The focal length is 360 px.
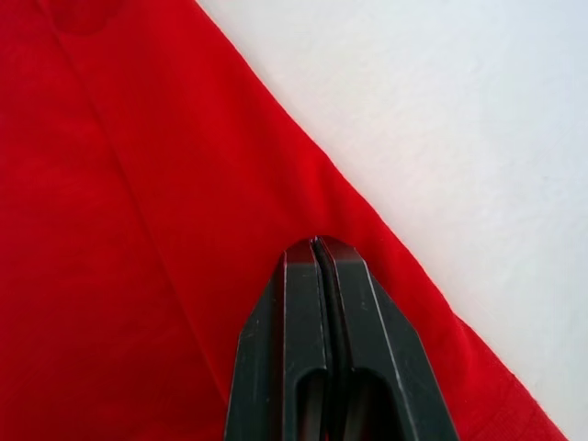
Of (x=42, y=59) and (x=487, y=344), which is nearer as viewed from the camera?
(x=487, y=344)

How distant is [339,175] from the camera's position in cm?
10.6

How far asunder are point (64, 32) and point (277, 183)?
10.2 cm

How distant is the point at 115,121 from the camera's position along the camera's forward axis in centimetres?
11.8

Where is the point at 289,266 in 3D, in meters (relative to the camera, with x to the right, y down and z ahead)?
(-0.001, 0.010, 0.074)

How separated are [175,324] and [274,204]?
1.65 inches

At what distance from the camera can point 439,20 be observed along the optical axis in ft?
0.41

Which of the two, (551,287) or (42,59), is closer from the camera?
(551,287)

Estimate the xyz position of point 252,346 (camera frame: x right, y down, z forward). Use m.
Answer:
(-0.007, 0.022, 0.060)

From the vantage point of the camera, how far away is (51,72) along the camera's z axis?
0.13 m

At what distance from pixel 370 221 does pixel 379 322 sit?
0.04 m

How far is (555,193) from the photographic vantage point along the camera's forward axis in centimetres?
10.1

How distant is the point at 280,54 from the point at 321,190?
0.06 metres

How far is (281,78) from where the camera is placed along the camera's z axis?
0.396ft

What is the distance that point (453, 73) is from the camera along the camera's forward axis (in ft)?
0.38

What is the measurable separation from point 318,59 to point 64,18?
0.316 ft

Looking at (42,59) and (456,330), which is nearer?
(456,330)

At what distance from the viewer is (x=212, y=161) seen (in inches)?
4.28

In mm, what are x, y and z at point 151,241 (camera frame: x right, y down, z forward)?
(-41, 7, 103)

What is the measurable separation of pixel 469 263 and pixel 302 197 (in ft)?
0.16

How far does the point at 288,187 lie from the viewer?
10.3 cm
